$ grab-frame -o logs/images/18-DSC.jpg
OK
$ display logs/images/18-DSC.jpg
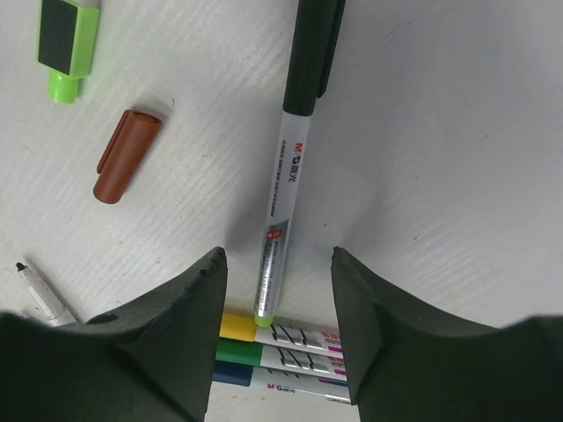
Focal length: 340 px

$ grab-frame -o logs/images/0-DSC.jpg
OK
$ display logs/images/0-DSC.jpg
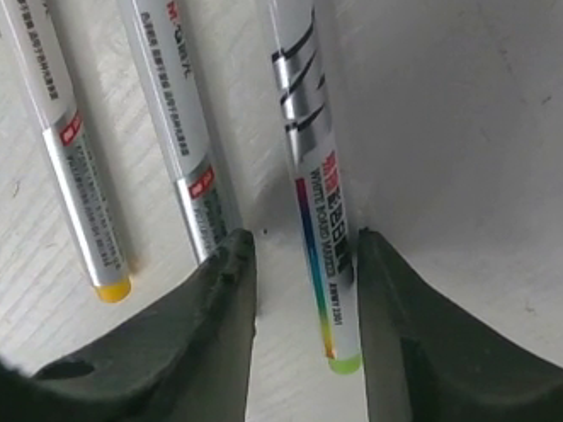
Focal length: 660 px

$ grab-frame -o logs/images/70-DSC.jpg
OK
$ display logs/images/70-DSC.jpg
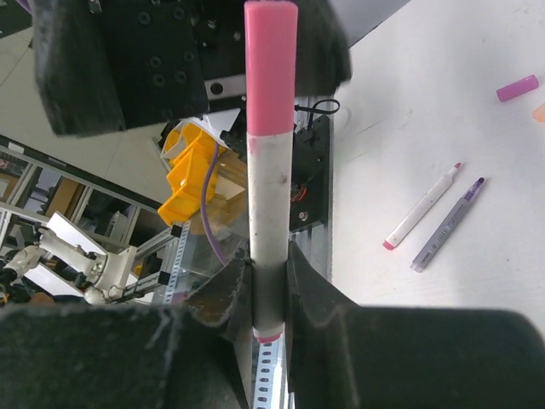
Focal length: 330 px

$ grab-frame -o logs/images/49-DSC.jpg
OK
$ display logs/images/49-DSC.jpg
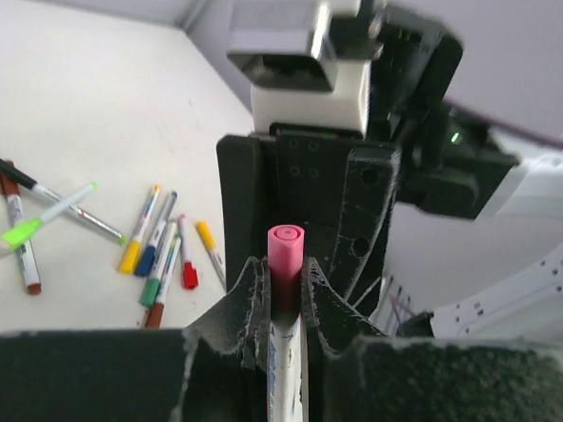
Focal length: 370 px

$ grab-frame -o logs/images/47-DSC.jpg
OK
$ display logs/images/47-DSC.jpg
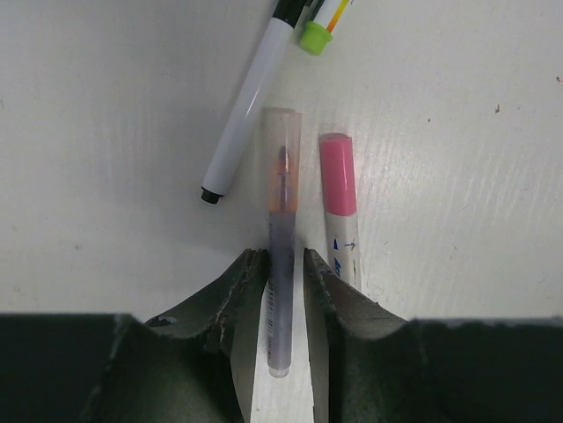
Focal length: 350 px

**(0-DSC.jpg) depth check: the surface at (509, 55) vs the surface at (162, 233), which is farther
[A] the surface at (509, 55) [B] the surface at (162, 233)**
[B] the surface at (162, 233)

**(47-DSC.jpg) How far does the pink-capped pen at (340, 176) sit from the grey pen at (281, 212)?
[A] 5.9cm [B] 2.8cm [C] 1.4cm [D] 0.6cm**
[B] 2.8cm

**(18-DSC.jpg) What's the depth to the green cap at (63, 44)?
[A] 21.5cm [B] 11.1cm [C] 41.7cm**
[B] 11.1cm

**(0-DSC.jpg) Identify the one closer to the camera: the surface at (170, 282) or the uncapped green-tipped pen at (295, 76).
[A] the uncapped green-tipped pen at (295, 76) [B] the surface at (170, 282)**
[A] the uncapped green-tipped pen at (295, 76)

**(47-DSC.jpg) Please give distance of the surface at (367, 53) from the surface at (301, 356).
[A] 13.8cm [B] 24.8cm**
[A] 13.8cm

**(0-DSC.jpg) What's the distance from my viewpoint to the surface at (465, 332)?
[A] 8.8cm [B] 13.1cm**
[A] 8.8cm

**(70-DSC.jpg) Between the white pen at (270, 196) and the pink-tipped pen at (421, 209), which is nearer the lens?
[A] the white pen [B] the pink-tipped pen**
[A] the white pen

